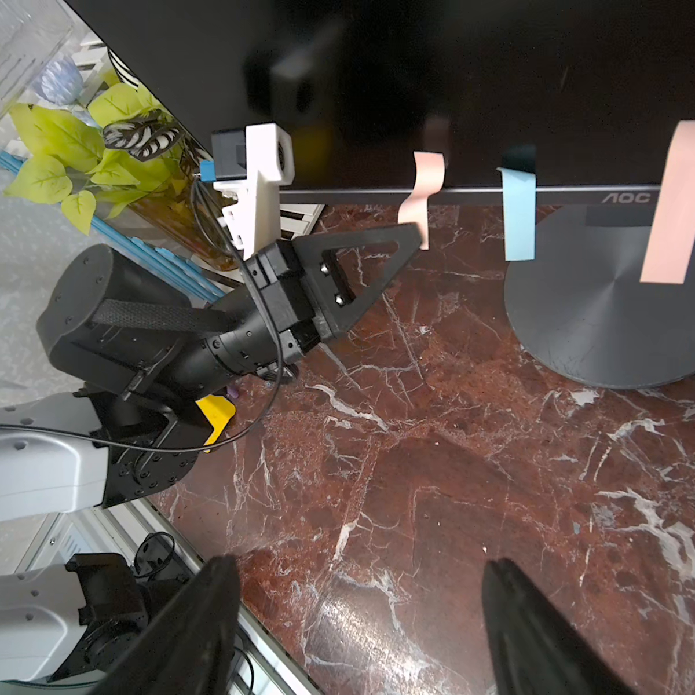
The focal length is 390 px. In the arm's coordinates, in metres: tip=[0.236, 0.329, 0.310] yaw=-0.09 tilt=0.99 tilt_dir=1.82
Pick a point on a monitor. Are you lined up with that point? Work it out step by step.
Monitor: pixel (537, 71)
Spot straight below the gripper: (511, 558)
Gap right in the image ~ 0.071 m
Gap up in the image ~ 0.193 m
Image right, in the arm's axes = (cos(yaw), sin(yaw)) = (cos(-0.09), sin(-0.09)) = (0.996, -0.090)
Image up, in the arm's axes = (-sin(yaw), cos(yaw)) = (0.090, 0.996)
Move = gap right * image right + gap up * image up = 0.071 * (0.996, -0.090) + 0.193 * (0.090, 0.996) = (0.088, 0.186) m
Goal = tip + move = (0.236, 0.329) + (0.088, 0.186) = (0.324, 0.515) m
Length of the move = sqrt(0.088**2 + 0.186**2) = 0.206 m
Lined up (within 0.02 m)? 0.206 >= 0.02, so no
